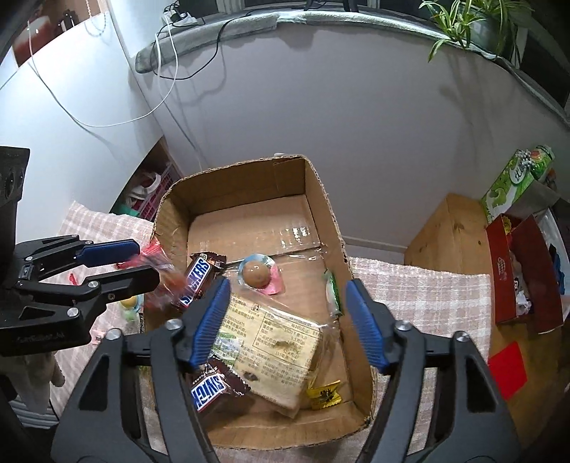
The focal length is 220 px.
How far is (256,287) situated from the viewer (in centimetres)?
20.9

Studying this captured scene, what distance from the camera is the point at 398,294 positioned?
0.199m

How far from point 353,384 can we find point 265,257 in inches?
6.05

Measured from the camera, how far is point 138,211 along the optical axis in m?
0.628

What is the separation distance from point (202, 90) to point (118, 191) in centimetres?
37.8

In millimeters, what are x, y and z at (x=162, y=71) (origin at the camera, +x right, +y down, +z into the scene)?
(-330, -410, 410)

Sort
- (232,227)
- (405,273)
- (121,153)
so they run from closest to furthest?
(405,273) < (232,227) < (121,153)

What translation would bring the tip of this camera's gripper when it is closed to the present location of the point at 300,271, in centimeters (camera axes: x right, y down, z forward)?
(1.4, 1.1, 9.1)

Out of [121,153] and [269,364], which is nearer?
[269,364]

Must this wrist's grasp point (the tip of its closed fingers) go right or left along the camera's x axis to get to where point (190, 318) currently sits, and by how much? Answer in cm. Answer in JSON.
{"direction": "left", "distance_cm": 4.1}

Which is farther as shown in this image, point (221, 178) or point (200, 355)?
point (221, 178)

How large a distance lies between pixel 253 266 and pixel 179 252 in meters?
0.090

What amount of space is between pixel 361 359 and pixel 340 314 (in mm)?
49

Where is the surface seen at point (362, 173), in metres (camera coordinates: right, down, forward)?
(0.221, -0.148, 0.596)

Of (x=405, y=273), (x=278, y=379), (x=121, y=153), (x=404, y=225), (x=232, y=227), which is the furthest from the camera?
(x=404, y=225)

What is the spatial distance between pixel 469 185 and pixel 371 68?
0.455m

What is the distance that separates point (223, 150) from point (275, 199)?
1.558 feet

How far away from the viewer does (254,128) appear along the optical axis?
553 millimetres

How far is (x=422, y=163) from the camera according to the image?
1.626 ft

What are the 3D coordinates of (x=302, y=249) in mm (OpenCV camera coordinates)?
(18, 25, 230)

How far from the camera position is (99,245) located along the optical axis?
12.8 cm

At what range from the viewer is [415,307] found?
0.188 m

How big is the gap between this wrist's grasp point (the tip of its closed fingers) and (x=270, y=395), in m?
0.096

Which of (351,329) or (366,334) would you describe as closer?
(366,334)

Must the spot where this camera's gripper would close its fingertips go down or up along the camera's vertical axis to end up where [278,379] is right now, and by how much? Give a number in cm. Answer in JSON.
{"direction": "down", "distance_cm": 8.1}

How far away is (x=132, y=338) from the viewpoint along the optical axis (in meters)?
0.064

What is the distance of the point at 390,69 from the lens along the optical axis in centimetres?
32.4
